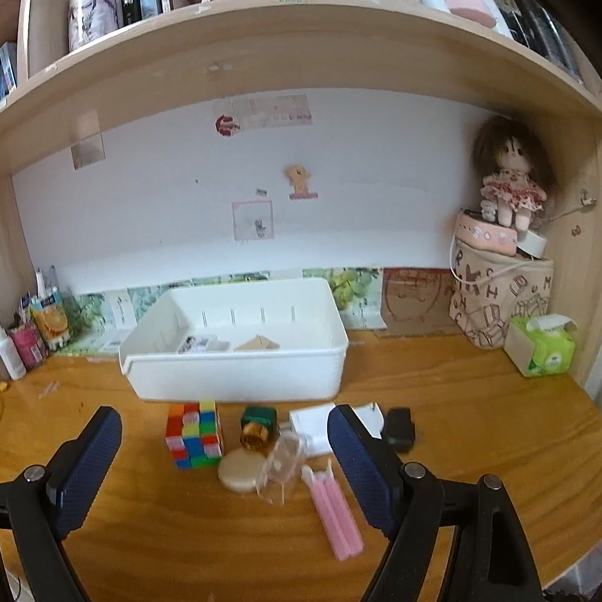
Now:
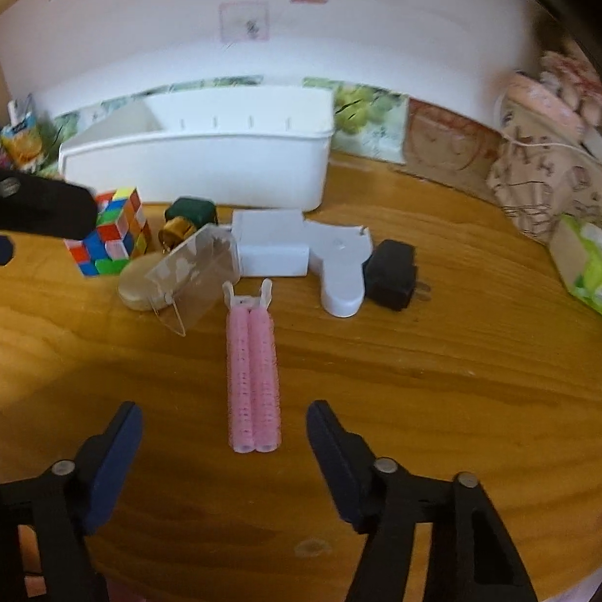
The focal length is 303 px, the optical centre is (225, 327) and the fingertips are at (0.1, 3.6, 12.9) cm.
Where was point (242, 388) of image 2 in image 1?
[336, 525]
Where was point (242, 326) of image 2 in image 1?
[324, 493]
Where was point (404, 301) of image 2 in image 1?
[410, 448]
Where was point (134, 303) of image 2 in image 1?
[236, 488]
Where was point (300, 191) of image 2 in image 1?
[327, 386]
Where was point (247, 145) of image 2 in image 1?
[288, 362]
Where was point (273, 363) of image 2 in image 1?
[347, 507]
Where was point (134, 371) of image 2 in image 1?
[253, 532]
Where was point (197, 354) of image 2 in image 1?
[295, 513]
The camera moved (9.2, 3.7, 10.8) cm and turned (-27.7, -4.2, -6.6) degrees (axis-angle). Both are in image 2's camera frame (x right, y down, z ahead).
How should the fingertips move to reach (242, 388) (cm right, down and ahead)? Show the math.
In image 1: (336, 525)
Lens distortion: too large to triangulate
Depth: about 15.8 cm
Right of the camera = (x - centre x) * depth / focal length = (242 - 225) * 15.8 / 303 = 0.9 cm
Down from the camera = (y - centre y) * depth / focal length = (388 - 327) * 15.8 / 303 = 3.2 cm
Offset = (right, down, depth) - fingertips = (0.9, 3.2, 15.8) - (0.1, 3.6, 12.9) = (0.8, -0.4, 2.9) cm
Would closing now pinch that exact spot? no
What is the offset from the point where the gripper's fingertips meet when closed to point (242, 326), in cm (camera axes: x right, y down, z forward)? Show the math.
In image 1: (324, 493)
Lens distortion: too large to triangulate
Depth: about 17.9 cm
Right of the camera = (x - centre x) * depth / focal length = (242 - 225) * 17.9 / 303 = 1.0 cm
Down from the camera = (y - centre y) * depth / focal length = (326 - 327) * 17.9 / 303 = -0.1 cm
Offset = (right, down, depth) - fingertips = (1.0, -0.1, 17.9) - (0.1, 3.6, 12.9) = (0.9, -3.7, 5.0) cm
Would closing now pinch that exact spot? no
